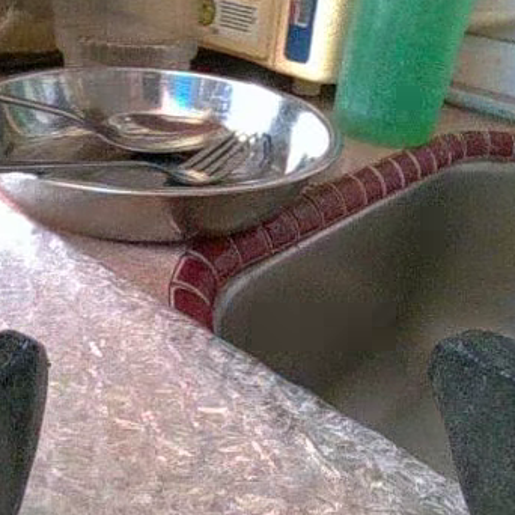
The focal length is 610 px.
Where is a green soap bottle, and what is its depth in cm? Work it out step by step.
Position in the image: (411, 9)
Endpoints: (347, 39), (455, 59)
Size in pixels = sqrt((455 - 347)**2 + (59 - 39)**2) = 110 px
Actual size ~ 5.8 cm
Depth = focal length * actual size / size in pixels = 610 * 5.8 / 110 = 32.2 cm
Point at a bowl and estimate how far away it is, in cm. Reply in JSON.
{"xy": [131, 205], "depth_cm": 20.6}
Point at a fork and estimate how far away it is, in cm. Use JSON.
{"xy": [214, 161], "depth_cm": 29.0}
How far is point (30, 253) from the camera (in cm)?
18.8
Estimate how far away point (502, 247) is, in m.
0.39
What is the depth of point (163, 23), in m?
0.39
